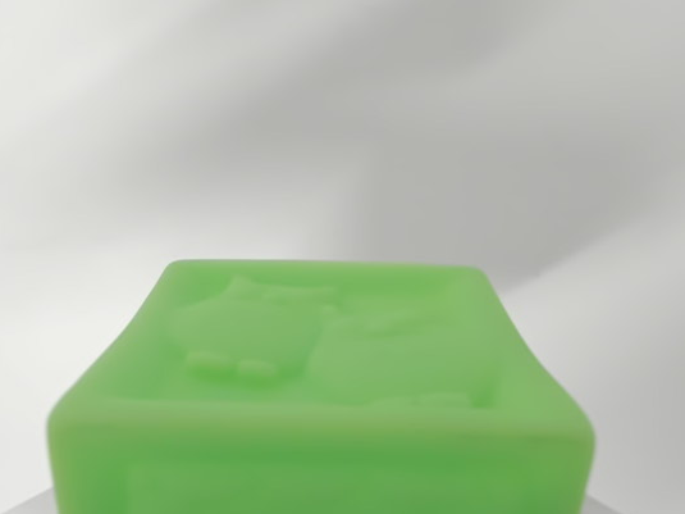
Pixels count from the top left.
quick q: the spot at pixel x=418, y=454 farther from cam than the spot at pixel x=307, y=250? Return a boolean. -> False
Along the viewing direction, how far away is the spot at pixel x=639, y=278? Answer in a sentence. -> From where the picture was taken, the spot at pixel x=639, y=278 is about 7.8 in away.
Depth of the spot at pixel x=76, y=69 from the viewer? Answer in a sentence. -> The camera sees the spot at pixel x=76, y=69 at a depth of 7.1 in.
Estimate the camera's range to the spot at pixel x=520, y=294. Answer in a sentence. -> Measured from the camera, the spot at pixel x=520, y=294 is 7.9 in away.
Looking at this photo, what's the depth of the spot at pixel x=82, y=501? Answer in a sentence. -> The spot at pixel x=82, y=501 is at a depth of 2.8 in.
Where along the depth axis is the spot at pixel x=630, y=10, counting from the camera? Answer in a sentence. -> The spot at pixel x=630, y=10 sits 7.0 in from the camera.
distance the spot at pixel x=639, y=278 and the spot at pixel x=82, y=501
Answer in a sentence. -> The distance of the spot at pixel x=639, y=278 from the spot at pixel x=82, y=501 is about 6.9 in.
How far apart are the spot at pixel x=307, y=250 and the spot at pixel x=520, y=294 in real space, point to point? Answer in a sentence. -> The vector from the spot at pixel x=307, y=250 to the spot at pixel x=520, y=294 has a length of 2.6 in.
